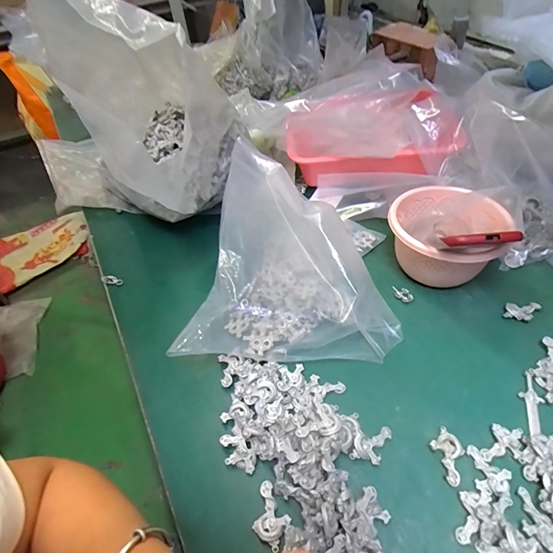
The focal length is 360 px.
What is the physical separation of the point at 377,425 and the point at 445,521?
95mm

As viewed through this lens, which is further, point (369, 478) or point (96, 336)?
point (96, 336)

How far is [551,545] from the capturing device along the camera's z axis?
0.294 meters

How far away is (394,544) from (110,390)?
120.3 cm

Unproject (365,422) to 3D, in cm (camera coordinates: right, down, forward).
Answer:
(9.4, 15.4, 38.2)

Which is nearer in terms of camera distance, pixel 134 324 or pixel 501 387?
pixel 501 387

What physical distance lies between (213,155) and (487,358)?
1.555 ft

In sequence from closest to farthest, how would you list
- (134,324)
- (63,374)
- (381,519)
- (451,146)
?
(381,519) < (134,324) < (451,146) < (63,374)

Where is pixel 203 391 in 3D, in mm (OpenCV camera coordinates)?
(-85, 133, 418)

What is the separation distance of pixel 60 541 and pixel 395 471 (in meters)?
0.281

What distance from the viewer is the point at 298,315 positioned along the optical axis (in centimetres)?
45.5

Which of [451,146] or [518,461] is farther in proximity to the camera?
[451,146]

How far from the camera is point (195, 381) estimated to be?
427 millimetres

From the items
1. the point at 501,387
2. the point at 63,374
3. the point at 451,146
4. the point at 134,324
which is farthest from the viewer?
the point at 63,374

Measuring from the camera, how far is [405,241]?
17.81 inches

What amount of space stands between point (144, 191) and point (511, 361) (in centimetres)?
47.4

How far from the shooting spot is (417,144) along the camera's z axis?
1.996 ft

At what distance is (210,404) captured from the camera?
1.335 ft

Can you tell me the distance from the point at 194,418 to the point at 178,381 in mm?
51

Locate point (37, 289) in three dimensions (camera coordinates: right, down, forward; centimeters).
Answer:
(-108.6, 5.8, 164.0)

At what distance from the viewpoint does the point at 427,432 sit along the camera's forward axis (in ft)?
1.212

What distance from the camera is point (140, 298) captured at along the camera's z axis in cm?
53.7

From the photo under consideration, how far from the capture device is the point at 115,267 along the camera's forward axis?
1.934 feet
